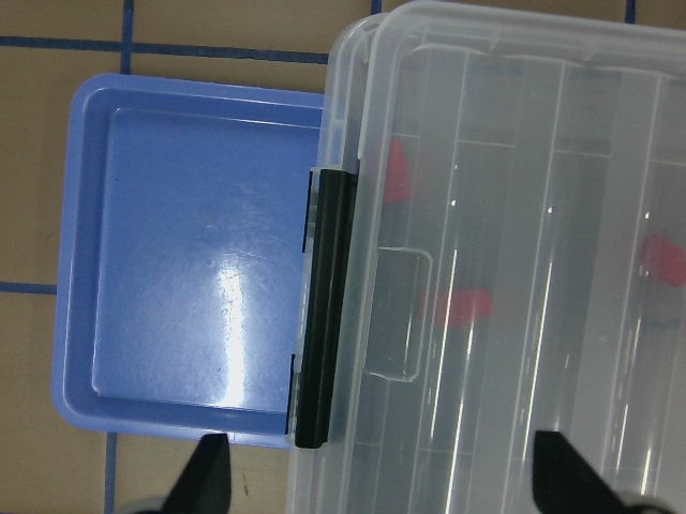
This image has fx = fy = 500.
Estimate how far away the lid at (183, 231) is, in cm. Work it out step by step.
True size: about 33.2 cm
Edges: (163, 434), (199, 82)
Size in the image = sqrt((199 - 163)^2 + (434 - 82)^2) = 354 px
Distance from the camera = focal length * true size / size in the image = 500 * 33.2 / 354 = 46.9 cm
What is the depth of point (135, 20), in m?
0.476
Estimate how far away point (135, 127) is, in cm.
47.7
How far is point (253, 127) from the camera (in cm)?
47.7
